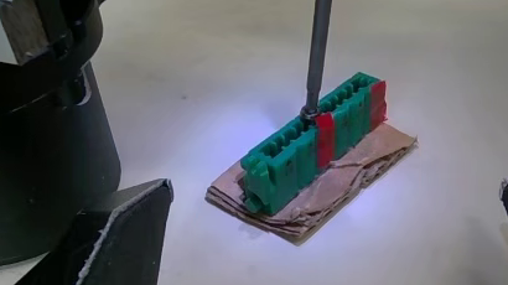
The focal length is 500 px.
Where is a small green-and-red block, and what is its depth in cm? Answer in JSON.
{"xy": [295, 154], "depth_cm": 11.3}
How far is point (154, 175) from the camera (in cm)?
12.5
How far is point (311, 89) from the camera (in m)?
0.121
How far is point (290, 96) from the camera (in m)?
0.151
